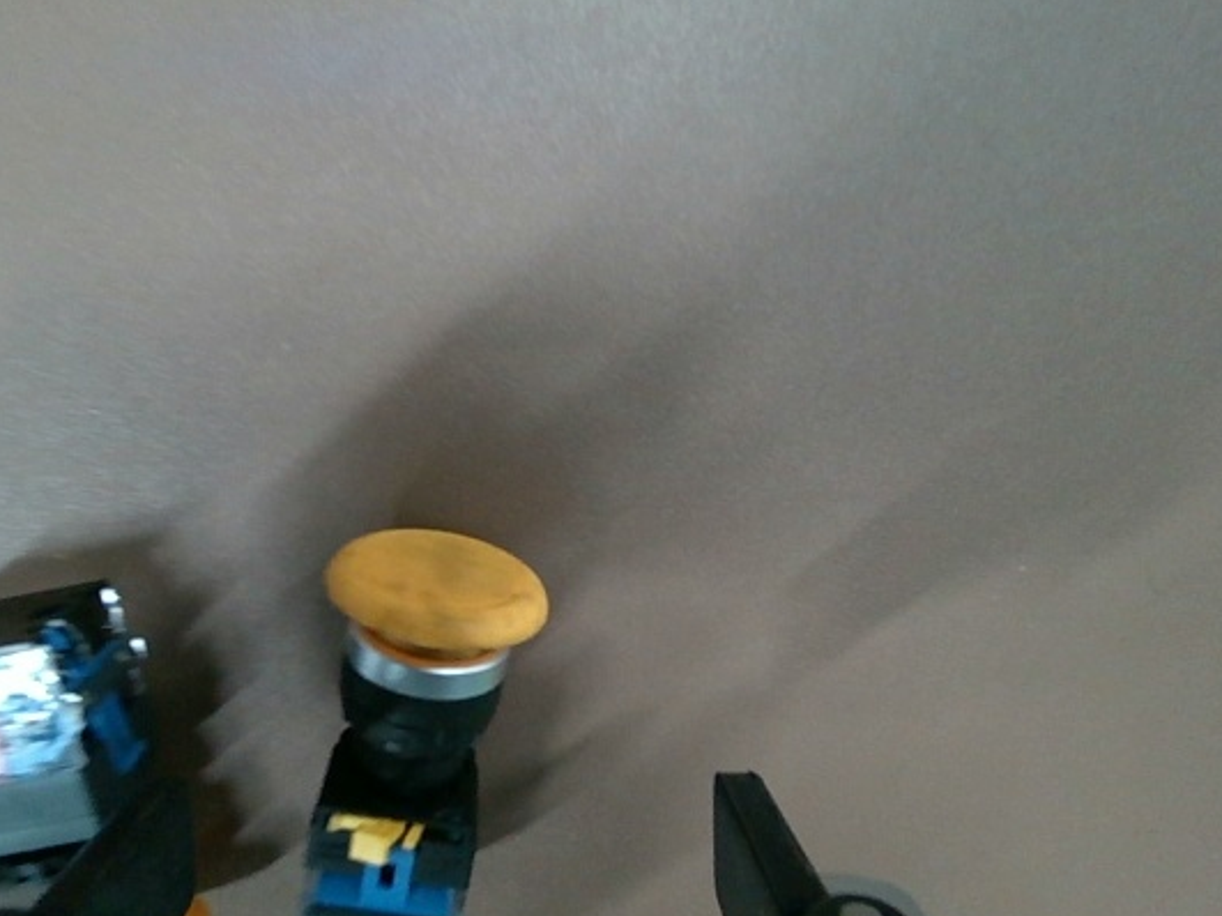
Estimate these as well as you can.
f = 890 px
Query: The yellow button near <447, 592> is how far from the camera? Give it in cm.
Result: approximately 14.9 cm
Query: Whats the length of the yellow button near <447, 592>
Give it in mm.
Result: approximately 39 mm
